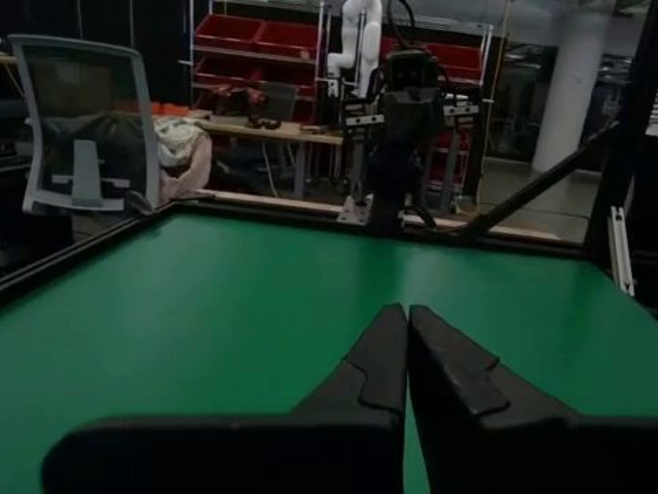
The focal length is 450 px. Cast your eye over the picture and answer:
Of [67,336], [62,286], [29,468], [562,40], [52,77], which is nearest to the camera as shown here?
[29,468]

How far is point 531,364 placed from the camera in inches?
16.51

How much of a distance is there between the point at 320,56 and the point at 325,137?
1167 mm

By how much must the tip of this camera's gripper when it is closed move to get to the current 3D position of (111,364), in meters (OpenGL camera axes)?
(-0.203, -0.079, -0.283)

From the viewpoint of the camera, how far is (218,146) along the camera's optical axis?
322.2cm

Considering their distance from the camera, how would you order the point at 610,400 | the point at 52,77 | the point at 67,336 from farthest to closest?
the point at 52,77
the point at 67,336
the point at 610,400

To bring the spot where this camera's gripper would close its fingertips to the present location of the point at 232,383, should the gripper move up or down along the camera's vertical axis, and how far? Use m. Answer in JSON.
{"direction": "down", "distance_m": 0.092}

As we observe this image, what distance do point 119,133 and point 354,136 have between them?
5.292ft

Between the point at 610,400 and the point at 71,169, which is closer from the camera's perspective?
the point at 610,400

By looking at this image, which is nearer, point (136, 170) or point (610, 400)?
point (610, 400)

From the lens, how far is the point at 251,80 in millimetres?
3673

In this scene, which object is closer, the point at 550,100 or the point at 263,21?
the point at 263,21

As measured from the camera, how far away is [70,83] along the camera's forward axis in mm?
1843

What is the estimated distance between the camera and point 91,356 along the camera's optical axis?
0.400m

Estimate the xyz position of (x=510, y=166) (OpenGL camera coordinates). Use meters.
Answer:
(1.998, 0.882, -4.703)

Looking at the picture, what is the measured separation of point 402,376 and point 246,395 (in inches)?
12.40

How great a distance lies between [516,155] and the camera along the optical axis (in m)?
4.662

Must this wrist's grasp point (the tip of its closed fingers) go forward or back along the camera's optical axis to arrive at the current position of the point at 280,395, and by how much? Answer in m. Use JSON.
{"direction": "forward", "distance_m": 0.253}

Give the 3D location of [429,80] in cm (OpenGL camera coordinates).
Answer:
(13.4, 22.1, -57.9)

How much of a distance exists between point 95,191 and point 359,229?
1.520 metres

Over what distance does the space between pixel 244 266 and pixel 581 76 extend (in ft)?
15.969

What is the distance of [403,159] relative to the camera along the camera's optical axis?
698 mm

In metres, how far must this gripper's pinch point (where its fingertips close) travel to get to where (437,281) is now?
0.505

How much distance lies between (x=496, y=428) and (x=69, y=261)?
1.981ft

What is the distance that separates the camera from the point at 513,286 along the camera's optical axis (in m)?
0.596

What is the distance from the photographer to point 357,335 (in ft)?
1.495

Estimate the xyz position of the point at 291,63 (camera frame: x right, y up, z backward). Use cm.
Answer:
(-29.9, 149.2, -367.4)
